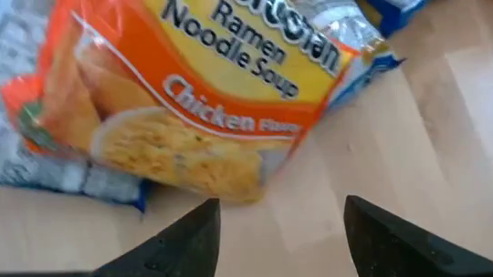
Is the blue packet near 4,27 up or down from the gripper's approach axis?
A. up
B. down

A.

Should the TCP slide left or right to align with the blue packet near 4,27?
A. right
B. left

B.

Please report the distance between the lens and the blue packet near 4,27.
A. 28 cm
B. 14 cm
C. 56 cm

B.

